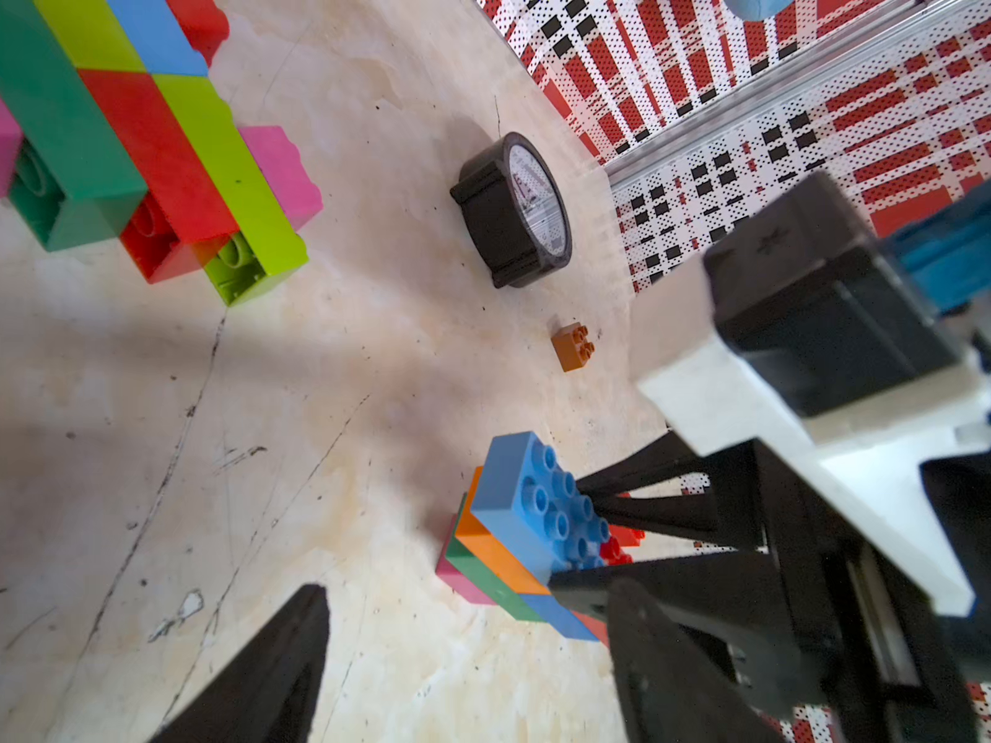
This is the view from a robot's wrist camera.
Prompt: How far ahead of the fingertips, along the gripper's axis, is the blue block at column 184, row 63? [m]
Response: Approximately 0.099 m.

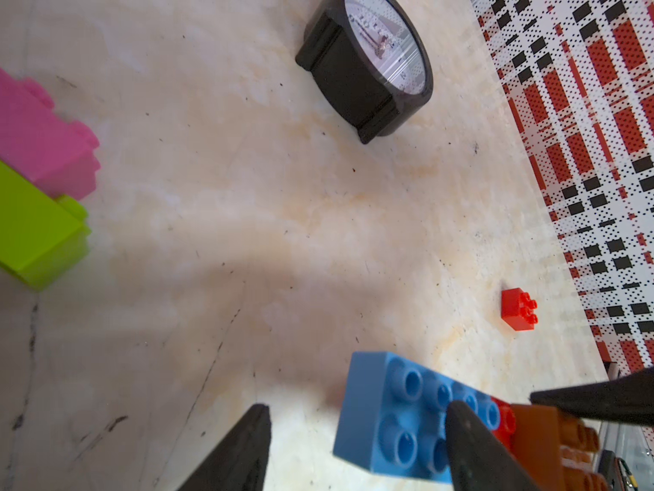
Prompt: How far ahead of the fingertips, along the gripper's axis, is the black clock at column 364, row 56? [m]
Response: Approximately 0.167 m.

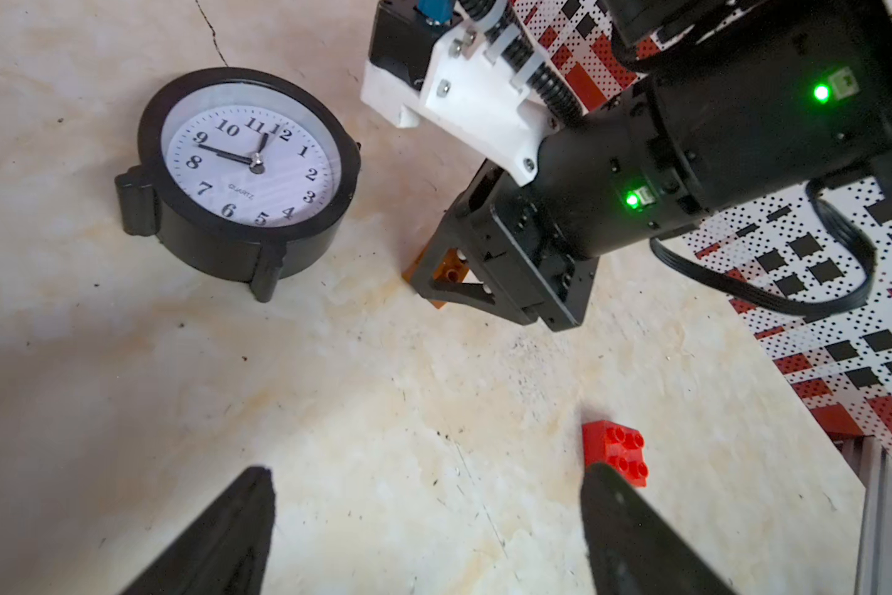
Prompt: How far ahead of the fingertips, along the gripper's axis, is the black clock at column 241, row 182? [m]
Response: Approximately 0.147 m.

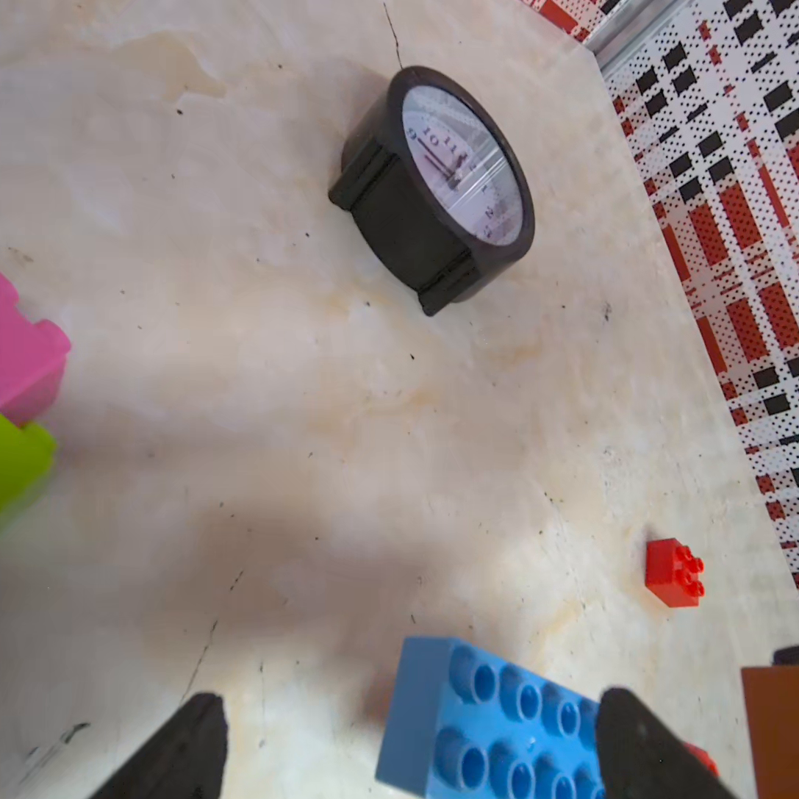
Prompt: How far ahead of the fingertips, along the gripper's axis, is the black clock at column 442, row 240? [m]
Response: Approximately 0.187 m.

